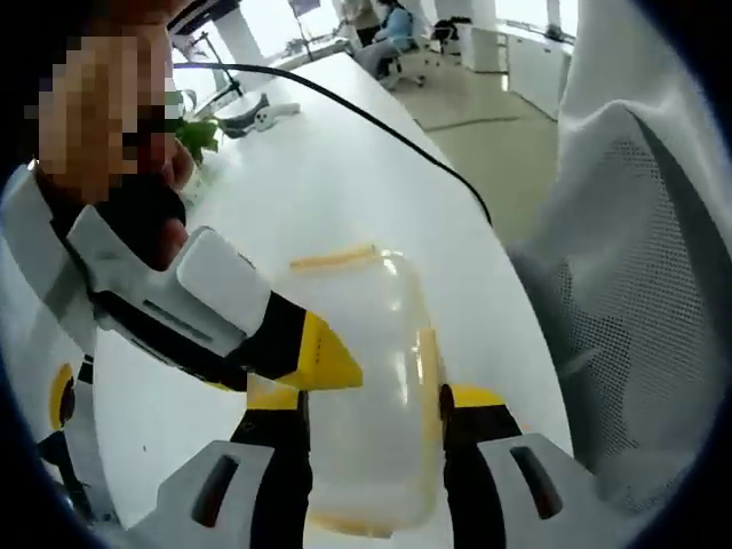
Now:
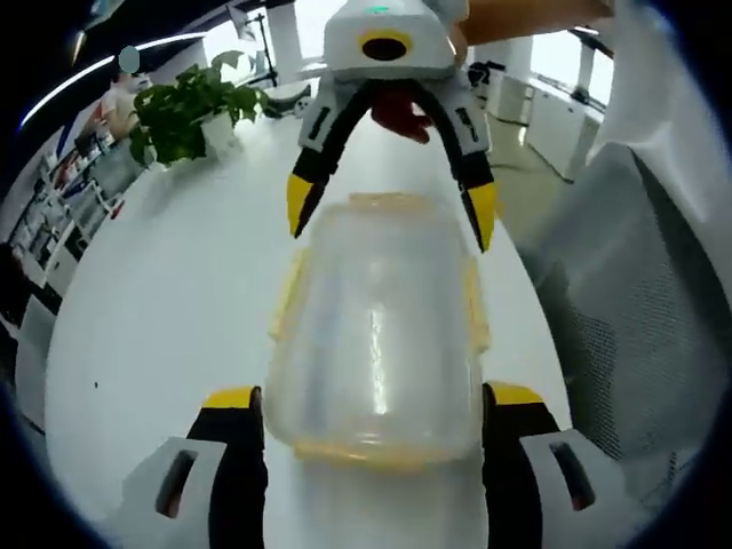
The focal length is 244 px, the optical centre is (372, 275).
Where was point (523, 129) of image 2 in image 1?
[504, 77]
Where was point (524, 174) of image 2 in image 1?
[515, 123]
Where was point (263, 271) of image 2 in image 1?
hidden
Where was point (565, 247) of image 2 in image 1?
[563, 245]
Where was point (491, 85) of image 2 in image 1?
[461, 39]
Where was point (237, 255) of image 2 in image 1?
hidden
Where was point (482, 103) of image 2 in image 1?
[456, 59]
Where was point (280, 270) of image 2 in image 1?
hidden
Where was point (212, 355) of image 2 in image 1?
[224, 414]
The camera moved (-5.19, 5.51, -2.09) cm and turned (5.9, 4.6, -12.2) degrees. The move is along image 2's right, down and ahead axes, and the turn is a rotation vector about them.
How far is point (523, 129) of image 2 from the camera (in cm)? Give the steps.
In image 1: (504, 77)
Lens distortion: too large to triangulate
Depth by eye ≈ 241.7 cm
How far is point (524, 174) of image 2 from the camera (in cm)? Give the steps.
In image 1: (515, 123)
Lens distortion: too large to triangulate
Depth by eye ≈ 170.6 cm
